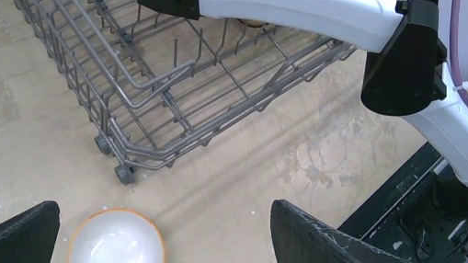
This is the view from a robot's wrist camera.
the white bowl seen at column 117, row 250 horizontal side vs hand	left
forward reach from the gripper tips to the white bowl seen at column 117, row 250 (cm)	13
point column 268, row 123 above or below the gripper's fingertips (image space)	above
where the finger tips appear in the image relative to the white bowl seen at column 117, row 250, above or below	above
